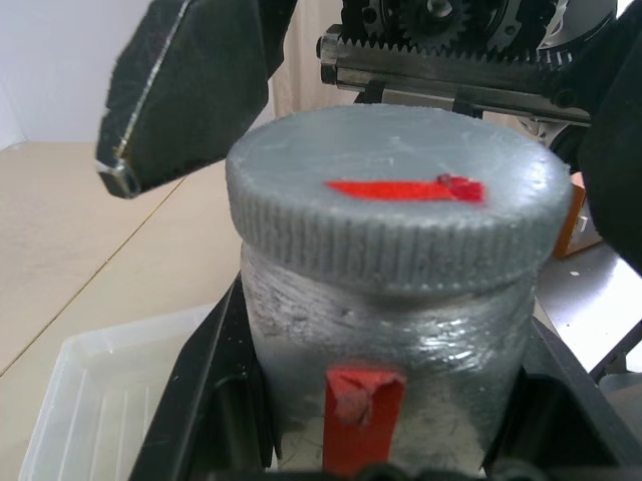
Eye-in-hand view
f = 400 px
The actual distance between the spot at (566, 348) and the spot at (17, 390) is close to 32.9cm.
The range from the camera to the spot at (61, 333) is 31.6cm.
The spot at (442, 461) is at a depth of 6.3cm.
